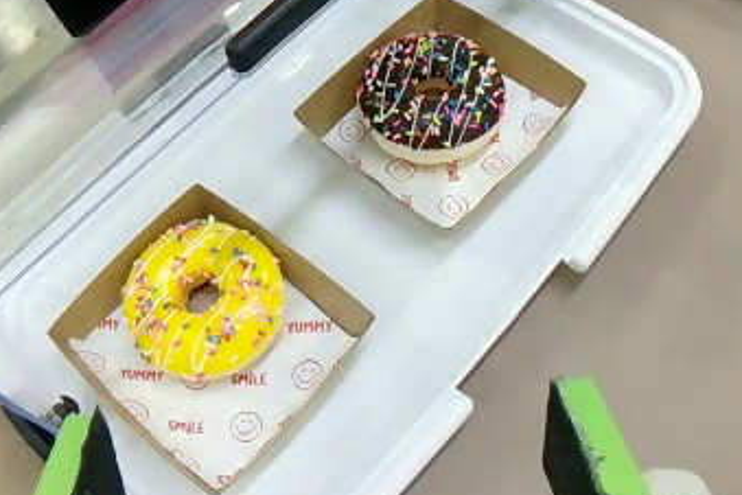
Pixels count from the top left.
Input: If I exchange the positions of the yellow-iced sprinkled donut located at 204,252 and the sprinkled chocolate donut located at 432,93, which way does the sprinkled chocolate donut located at 432,93 travel in this photo, right or left? Format: JSON
Output: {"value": "left"}
Input: Would turning the camera to the right make the yellow-iced sprinkled donut located at 204,252 drift toward the edge of the frame? Format: JSON
Output: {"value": "yes"}
